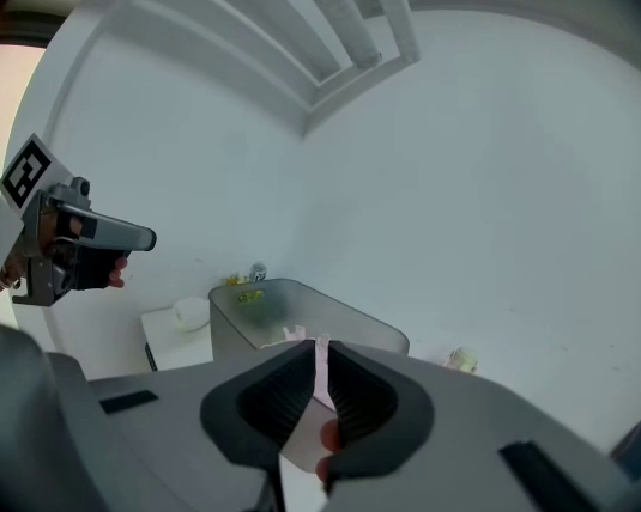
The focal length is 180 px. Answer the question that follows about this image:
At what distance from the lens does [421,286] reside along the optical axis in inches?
21.79

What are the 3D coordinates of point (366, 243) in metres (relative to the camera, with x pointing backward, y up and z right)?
(-0.657, 0.047, 0.168)

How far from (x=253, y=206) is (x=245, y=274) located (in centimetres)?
30.6

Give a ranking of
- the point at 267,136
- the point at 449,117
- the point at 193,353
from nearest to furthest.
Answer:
the point at 193,353, the point at 449,117, the point at 267,136

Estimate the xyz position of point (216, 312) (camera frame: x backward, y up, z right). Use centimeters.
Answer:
(-26.8, -9.3, -17.1)

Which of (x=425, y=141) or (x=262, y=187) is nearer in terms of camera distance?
(x=425, y=141)

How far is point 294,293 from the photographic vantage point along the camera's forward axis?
50.6 centimetres

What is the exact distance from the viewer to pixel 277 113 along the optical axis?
2.173ft

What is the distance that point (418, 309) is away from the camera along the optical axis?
1.828ft

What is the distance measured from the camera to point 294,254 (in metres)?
0.844

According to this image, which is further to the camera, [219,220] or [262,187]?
[262,187]

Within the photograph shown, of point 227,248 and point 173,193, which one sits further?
point 227,248

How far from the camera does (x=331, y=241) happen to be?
73.6 cm

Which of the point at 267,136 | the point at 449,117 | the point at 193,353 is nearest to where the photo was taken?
the point at 193,353

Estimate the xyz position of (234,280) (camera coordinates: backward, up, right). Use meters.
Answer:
(-0.708, -0.102, -0.356)

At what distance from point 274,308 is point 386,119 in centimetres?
79.3

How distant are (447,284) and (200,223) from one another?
86.4 centimetres

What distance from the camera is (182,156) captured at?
1.509 ft

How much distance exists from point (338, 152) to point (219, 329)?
29.60 inches

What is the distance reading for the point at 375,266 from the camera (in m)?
0.639

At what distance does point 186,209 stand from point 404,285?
0.786 metres

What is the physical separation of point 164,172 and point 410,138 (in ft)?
2.728

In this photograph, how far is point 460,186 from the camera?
0.471m
